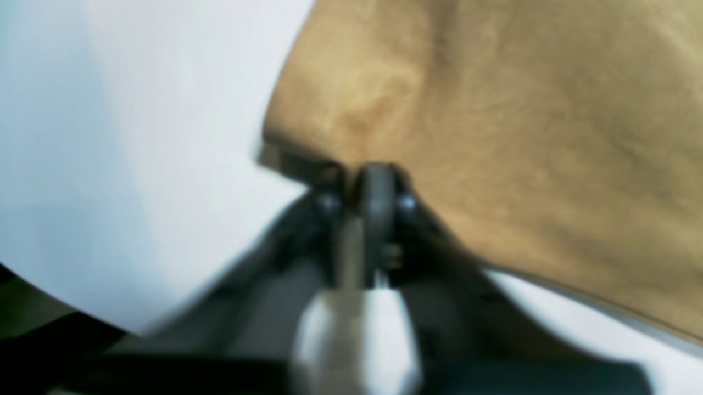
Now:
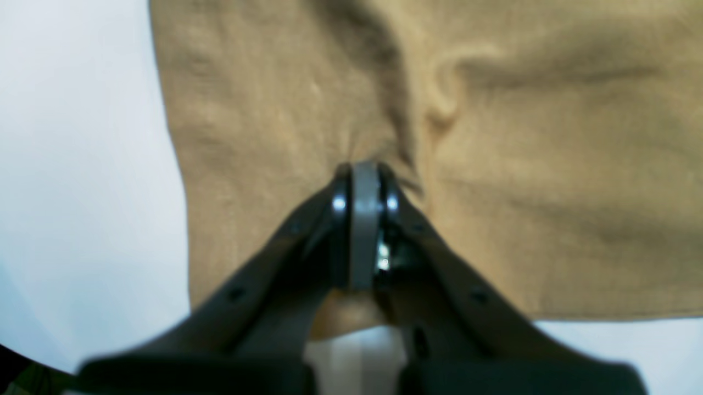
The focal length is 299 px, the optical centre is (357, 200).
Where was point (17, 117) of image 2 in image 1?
[257, 59]
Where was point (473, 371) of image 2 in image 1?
on the gripper
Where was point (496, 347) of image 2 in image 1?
on the gripper
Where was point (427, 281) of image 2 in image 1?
on the gripper
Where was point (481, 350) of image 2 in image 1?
on the gripper
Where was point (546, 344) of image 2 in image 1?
on the gripper
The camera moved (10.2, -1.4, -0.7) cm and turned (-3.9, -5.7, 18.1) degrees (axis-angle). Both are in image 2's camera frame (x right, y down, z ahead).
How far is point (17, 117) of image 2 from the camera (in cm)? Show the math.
In image 1: (257, 59)
Lens distortion: too large to triangulate
Depth ≈ 12.5 cm
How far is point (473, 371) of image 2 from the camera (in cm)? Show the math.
In image 1: it moves with the camera, so can't triangulate
Depth ≈ 4.0 cm
